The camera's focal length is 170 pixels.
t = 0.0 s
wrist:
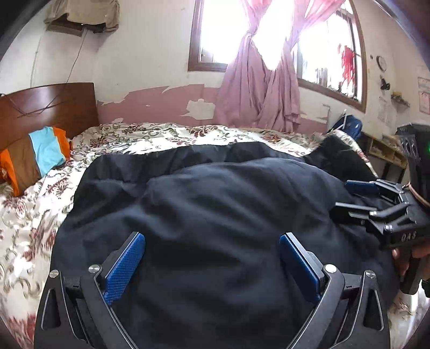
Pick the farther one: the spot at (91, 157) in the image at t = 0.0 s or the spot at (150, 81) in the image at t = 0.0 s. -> The spot at (150, 81) in the image at t = 0.0 s
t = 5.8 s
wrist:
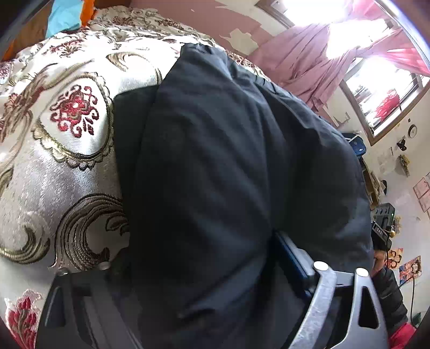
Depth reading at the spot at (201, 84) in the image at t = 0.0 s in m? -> 1.132 m
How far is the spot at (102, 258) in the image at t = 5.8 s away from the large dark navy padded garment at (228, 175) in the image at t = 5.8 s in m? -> 0.094 m
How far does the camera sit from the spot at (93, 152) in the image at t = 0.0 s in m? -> 0.746 m
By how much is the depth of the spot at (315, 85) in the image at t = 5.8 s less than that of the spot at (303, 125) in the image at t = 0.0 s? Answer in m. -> 0.290 m
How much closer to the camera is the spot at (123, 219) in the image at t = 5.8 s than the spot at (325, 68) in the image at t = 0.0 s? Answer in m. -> 0.863 m
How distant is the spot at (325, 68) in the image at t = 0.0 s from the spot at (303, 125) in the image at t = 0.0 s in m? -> 0.679 m
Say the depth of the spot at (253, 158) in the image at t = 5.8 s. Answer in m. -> 0.086 m
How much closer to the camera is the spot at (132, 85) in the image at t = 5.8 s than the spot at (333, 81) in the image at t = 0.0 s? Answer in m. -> 0.910 m
